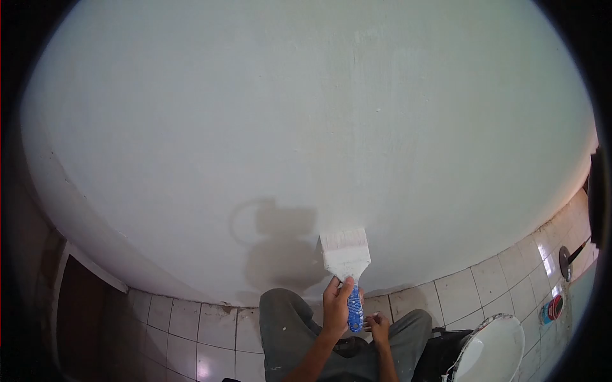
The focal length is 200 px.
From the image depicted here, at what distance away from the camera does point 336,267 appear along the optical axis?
37.3 cm

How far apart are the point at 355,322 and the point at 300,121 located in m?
0.346

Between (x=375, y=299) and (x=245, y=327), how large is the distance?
778 millimetres

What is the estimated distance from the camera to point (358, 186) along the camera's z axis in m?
0.335

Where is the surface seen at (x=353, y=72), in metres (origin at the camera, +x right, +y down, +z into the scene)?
(0.056, -0.152, 0.194)

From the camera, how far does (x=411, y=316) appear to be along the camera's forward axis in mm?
495

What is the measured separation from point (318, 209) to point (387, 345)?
44.2cm

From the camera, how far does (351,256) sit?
1.251ft

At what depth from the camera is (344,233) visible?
42.6 cm

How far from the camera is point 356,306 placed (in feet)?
1.043

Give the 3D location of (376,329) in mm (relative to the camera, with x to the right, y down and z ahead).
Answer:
(205, 384, 451)

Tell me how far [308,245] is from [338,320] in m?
0.220

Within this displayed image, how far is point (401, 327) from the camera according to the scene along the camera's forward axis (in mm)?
467

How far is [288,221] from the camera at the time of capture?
0.405 metres

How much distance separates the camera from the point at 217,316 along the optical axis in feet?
3.366

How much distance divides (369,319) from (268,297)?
0.338 meters

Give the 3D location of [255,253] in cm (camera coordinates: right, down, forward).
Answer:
(-14.2, 15.5, 51.9)
